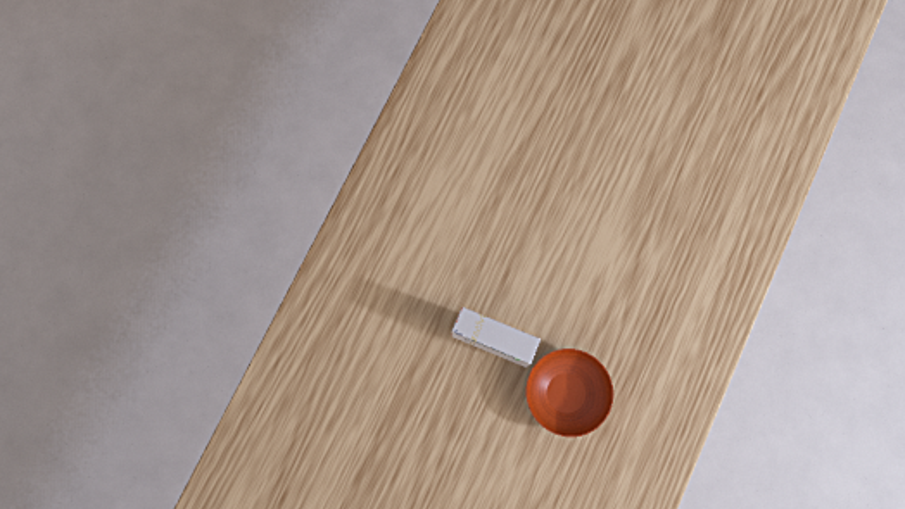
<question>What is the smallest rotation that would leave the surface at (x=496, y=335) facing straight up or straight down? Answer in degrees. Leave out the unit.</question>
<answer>0</answer>
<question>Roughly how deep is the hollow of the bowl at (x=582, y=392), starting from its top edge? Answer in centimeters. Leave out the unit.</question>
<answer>3</answer>
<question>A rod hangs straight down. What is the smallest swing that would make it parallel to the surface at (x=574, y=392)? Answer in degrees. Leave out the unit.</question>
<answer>90</answer>
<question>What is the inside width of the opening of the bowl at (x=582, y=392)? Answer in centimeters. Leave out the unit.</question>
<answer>9</answer>
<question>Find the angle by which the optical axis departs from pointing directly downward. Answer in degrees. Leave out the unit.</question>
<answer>10</answer>
